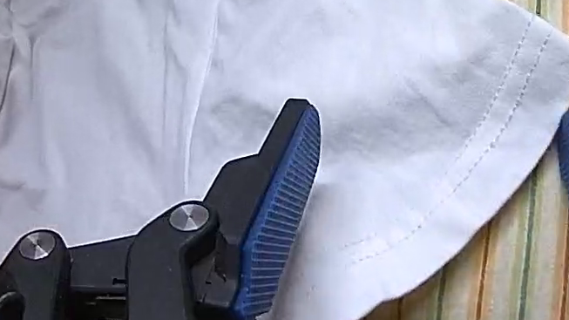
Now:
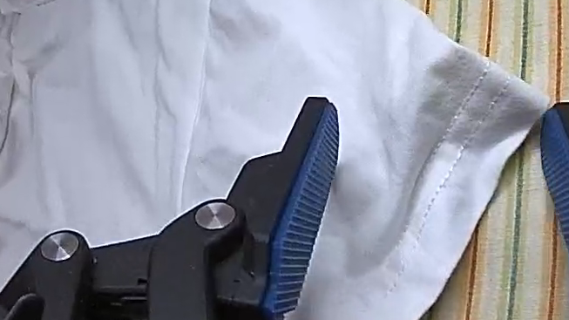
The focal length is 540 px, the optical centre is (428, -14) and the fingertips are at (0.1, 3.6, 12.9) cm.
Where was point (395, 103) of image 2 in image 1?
[413, 48]
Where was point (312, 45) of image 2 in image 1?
out of view
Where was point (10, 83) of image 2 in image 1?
[10, 46]
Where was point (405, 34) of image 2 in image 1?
out of view
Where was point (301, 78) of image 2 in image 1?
[316, 27]
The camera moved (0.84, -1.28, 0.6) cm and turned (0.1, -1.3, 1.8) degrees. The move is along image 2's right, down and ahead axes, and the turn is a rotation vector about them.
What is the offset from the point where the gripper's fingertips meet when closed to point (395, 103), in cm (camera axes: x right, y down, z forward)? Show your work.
Same point in image 1: (413, 48)
Lens distortion: small
Without the rotation = (413, 48) rotated by (-0.1, 1.3, -1.8) degrees = (427, 49)
Disparity in y = 49 - 103 = -54 px
Pixels from centre = 49 - (-14) = 63 px
Depth = (focal length * move down - pixels from centre * move ahead) / disparity = (540 * (-1.28) - 63 * 0.6) / (-54) = (-691.2 - 37.8) / (-54) = -729 / (-54) = 13.5 cm
Right of the camera = (x - centre x) * depth / focal length = (395 - 428) * 13.5 / 540 = -0.8 cm
Down from the camera = (y - centre y) * depth / focal length = (103 - (-14)) * 13.5 / 540 = 2.9 cm
Offset = (right, down, depth) - fingertips = (-0.8, 2.9, 13.5) - (0.1, 3.6, 12.9) = (-0.9, -0.7, 0.6) cm
Would the fingertips close on that exact spot? maybe
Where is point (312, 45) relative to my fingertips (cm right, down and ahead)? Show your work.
Same point in image 1: out of view, so can't triangulate
Estimated depth ≈ 15.8 cm
Right of the camera = (x - centre x) * depth / focal length = (312 - 428) * 15.8 / 540 = -3.4 cm
Down from the camera = (y - centre y) * depth / focal length = (45 - (-14)) * 15.8 / 540 = 1.7 cm
Offset = (right, down, depth) - fingertips = (-3.4, 1.7, 15.8) - (0.1, 3.6, 12.9) = (-3.5, -1.9, 2.9) cm
Would the fingertips close on that exact spot? no
